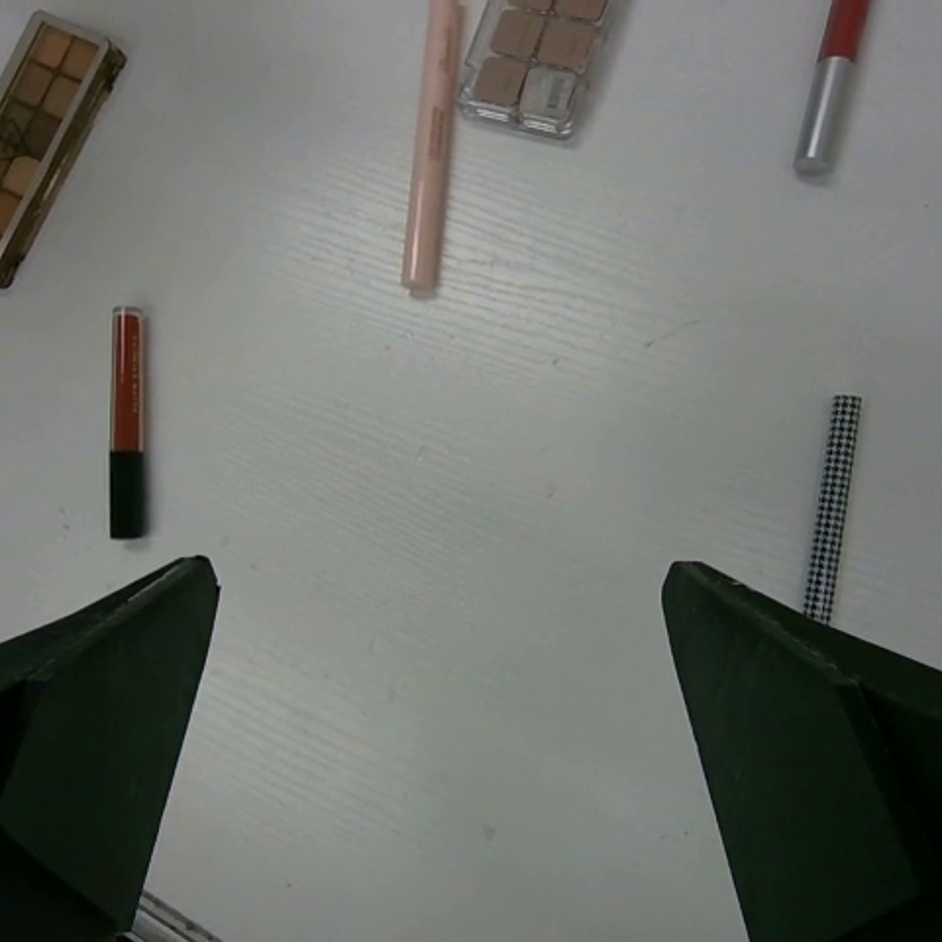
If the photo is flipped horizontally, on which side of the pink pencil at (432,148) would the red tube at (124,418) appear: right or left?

right

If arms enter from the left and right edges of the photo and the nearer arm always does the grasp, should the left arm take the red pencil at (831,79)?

no

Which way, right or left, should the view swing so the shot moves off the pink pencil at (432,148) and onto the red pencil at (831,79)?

right

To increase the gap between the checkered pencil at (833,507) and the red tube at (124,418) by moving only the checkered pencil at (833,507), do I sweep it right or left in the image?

right

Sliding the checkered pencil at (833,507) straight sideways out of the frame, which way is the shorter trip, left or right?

right

